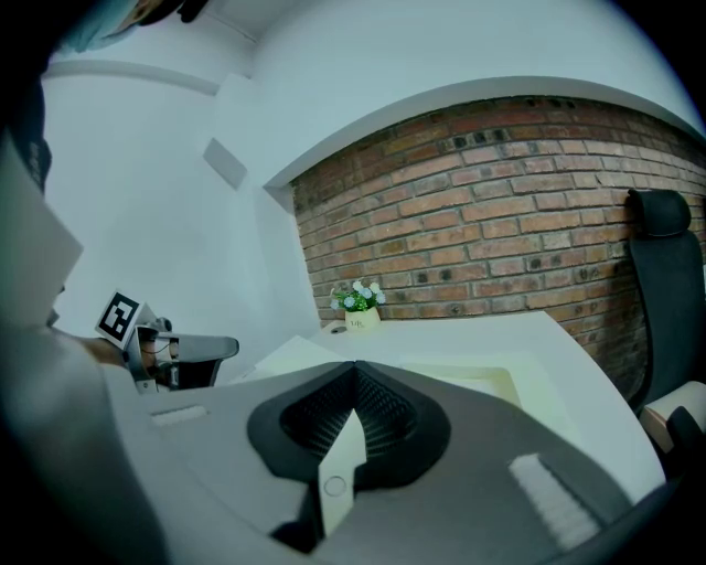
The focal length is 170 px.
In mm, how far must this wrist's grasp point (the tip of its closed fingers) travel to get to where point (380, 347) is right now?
382

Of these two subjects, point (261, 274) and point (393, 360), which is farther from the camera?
point (261, 274)

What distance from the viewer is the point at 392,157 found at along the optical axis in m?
0.493

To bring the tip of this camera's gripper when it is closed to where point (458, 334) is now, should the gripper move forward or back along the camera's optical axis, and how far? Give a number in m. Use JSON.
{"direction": "forward", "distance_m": 0.303}

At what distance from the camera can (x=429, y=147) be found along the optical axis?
430mm

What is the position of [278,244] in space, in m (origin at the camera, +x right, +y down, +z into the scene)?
(-0.345, -0.158, 0.677)

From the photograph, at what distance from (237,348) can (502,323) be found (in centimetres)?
60.7

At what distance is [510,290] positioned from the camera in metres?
0.407

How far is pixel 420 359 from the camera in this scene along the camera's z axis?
280mm

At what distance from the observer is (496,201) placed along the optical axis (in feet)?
1.248

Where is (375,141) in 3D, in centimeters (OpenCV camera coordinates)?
(6.4, -50.4, 50.1)

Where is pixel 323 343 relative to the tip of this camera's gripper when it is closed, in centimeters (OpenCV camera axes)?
(-11.0, 16.3, 43.8)

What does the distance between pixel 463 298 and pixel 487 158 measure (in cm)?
44.6

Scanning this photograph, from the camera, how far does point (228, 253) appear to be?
574 mm

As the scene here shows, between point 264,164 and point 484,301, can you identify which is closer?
point 484,301

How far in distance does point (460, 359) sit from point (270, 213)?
0.811 m

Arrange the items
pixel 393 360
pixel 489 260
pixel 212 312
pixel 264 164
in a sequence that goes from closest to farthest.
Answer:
1. pixel 393 360
2. pixel 489 260
3. pixel 212 312
4. pixel 264 164

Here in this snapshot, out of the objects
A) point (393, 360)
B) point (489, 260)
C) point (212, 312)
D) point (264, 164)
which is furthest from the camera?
point (264, 164)

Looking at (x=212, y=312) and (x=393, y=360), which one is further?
(x=212, y=312)

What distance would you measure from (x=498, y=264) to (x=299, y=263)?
0.774 metres

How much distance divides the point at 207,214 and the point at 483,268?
3.323ft

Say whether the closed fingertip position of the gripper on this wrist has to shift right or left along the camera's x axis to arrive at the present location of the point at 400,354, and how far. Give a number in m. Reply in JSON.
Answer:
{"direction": "right", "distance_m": 0.116}

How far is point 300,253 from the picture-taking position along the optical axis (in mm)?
765

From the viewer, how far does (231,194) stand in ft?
1.940

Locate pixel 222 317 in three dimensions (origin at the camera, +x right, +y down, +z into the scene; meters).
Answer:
(-0.514, 0.139, 0.524)

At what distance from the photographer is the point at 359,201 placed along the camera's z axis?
1.924 feet

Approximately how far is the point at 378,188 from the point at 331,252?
1.028 feet
